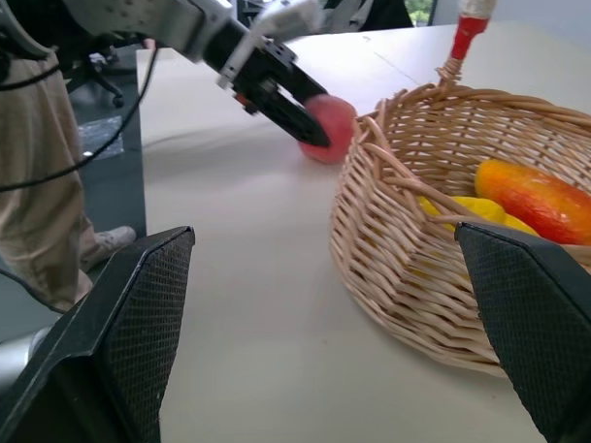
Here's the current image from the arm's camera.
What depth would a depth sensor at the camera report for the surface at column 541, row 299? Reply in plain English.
69 millimeters from the camera.
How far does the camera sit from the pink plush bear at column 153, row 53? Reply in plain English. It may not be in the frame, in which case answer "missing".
missing
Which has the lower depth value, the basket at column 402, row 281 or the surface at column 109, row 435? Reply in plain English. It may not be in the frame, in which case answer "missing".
I'd say the surface at column 109, row 435.
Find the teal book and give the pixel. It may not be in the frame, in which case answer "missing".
missing
